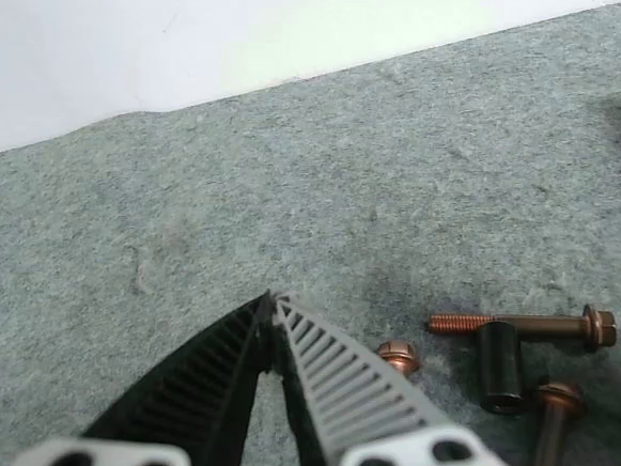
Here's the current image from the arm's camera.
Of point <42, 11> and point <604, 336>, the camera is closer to point <604, 336>.
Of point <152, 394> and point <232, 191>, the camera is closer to point <152, 394>.
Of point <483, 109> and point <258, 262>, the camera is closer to point <258, 262>.
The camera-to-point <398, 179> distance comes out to 0.306 metres.
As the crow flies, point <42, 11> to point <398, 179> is 0.298 metres.
